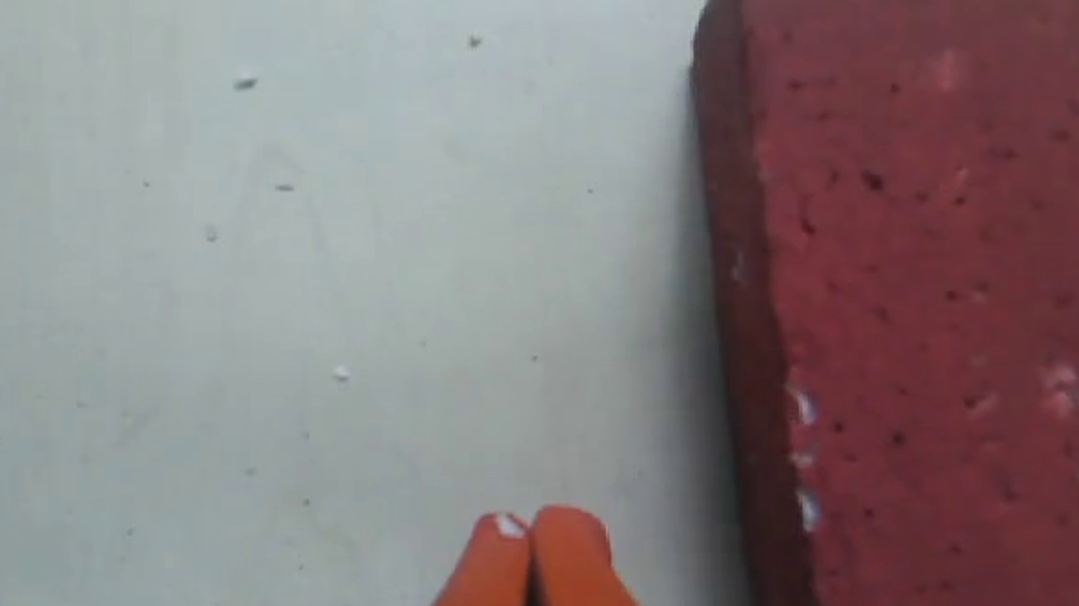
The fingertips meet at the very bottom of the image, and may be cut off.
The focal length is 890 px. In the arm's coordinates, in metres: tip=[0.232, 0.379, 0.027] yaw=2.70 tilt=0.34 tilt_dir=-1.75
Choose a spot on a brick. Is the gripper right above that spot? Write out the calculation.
Brick: at (912, 104)
Spot straight below the gripper: (551, 517)
Gap right in the image ≈ 0.045 m
Gap up in the image ≈ 0.062 m
Image right, in the arm's axes = (cos(yaw), sin(yaw)) = (cos(2.70), sin(2.70)) = (-0.904, 0.427)
Image up, in the arm's axes = (-sin(yaw), cos(yaw)) = (-0.427, -0.904)
Move = gap right × image right + gap up × image up = 0.045 × (-0.904, 0.427) + 0.062 × (-0.427, -0.904) = (-0.067, -0.037) m
New position = tip + move = (0.232, 0.379) + (-0.067, -0.037) = (0.165, 0.342) m
Distance to move = √((-0.067)² + (-0.037)²) = 0.077 m
Lined up (within 0.02 m)? 0.077 ≥ 0.02, so no
